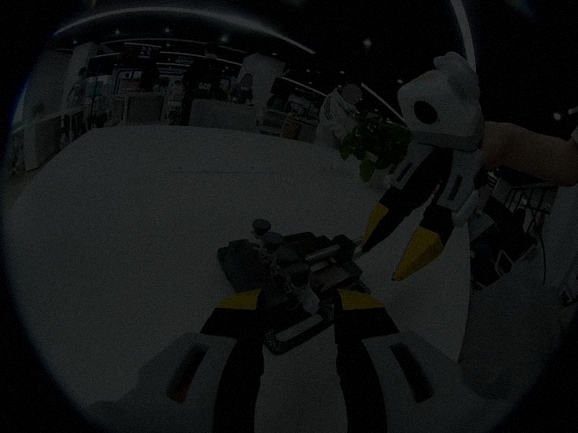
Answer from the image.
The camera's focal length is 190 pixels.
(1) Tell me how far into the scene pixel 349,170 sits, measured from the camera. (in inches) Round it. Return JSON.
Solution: {"result_in": 35}
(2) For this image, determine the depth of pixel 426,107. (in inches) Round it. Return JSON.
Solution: {"result_in": 4}
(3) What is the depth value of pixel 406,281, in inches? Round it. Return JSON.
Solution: {"result_in": 11}
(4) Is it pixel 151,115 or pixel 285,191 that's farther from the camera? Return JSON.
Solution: {"result": "pixel 151,115"}
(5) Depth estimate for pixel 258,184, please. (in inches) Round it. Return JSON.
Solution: {"result_in": 17}
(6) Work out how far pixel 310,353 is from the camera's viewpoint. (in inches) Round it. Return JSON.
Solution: {"result_in": 5}
